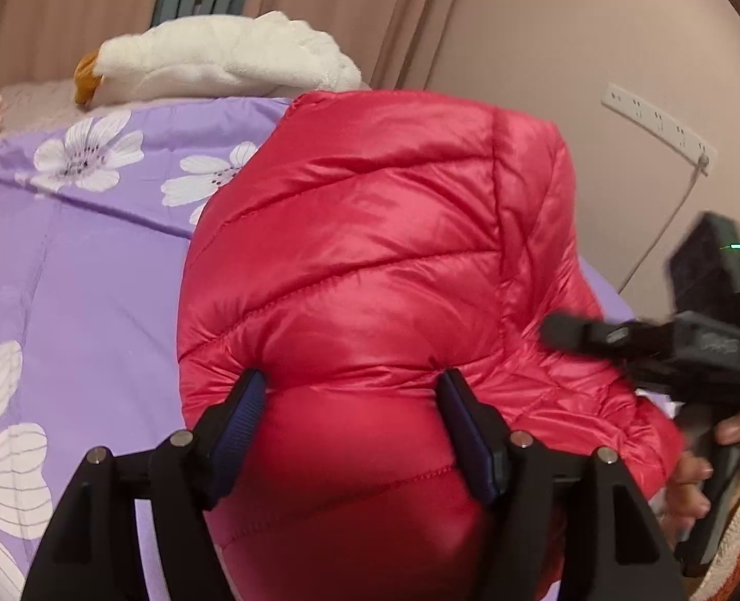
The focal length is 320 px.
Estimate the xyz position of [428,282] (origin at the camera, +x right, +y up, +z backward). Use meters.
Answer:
(0.021, 0.006, -0.112)

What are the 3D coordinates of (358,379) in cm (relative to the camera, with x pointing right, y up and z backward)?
(-0.4, -2.5, -9.9)

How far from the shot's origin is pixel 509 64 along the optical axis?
1024 millimetres

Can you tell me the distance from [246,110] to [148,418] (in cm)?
50.5

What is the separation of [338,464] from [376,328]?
0.04 m

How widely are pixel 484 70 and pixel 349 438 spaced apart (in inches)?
63.82

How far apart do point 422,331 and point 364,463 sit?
0.05 meters

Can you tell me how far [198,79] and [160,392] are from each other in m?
0.59

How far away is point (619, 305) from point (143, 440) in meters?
0.72

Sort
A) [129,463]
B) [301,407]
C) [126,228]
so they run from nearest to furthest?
[129,463]
[301,407]
[126,228]

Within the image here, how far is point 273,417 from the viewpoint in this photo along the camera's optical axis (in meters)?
0.10

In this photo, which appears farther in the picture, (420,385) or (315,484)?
(420,385)

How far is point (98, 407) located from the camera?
14.8 cm

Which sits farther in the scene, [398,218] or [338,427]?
[398,218]

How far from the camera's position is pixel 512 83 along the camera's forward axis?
1.05 m

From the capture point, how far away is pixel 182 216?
0.30m

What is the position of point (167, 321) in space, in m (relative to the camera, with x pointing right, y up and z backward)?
(-0.160, -0.017, -0.215)

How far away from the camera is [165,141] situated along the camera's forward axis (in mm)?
374

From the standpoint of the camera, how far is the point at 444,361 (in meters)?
0.11

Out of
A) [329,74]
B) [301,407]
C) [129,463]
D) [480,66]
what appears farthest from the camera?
[480,66]

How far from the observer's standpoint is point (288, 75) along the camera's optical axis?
0.53 meters

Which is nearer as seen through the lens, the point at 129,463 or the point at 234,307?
the point at 129,463

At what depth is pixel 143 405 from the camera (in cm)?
16.4
